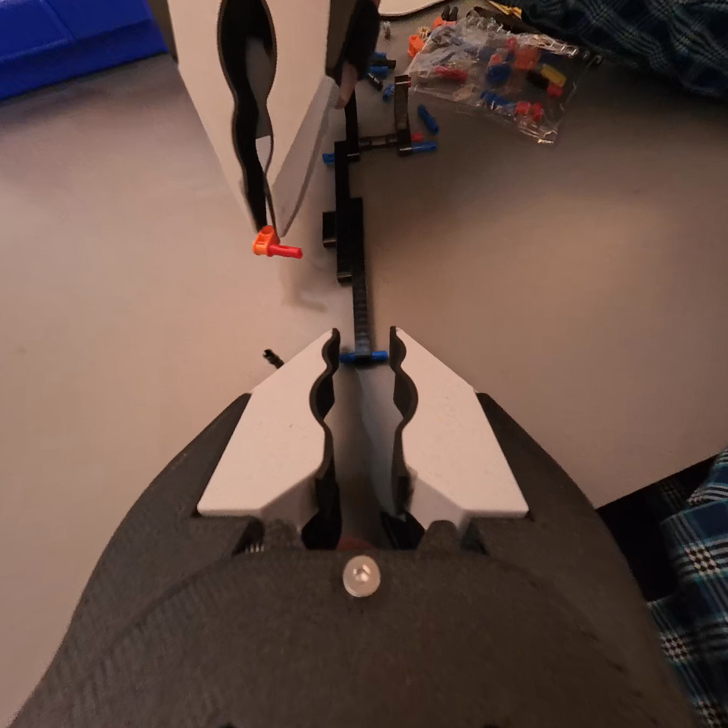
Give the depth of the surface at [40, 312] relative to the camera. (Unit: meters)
0.181

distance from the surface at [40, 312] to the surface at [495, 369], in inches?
10.2

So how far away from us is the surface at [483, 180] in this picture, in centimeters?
18.4

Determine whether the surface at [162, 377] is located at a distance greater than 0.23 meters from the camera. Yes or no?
No.

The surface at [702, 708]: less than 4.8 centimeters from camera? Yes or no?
No.

